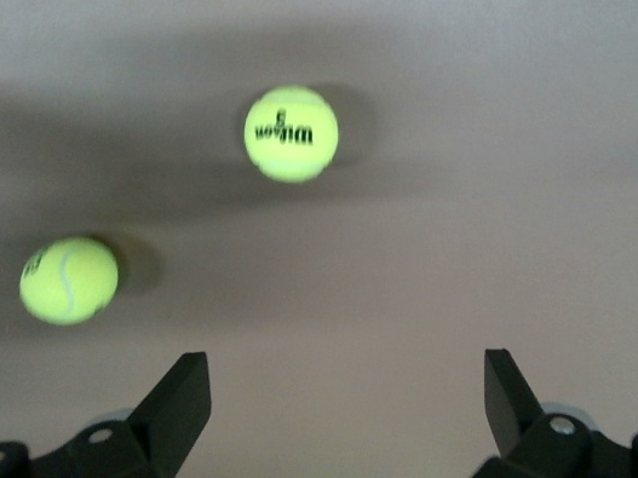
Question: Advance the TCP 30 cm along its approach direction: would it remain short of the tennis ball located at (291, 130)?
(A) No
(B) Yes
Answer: (A)

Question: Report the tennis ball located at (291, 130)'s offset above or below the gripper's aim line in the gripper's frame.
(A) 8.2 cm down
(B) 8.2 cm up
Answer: (B)

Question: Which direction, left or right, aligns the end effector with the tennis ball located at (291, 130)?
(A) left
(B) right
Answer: (A)

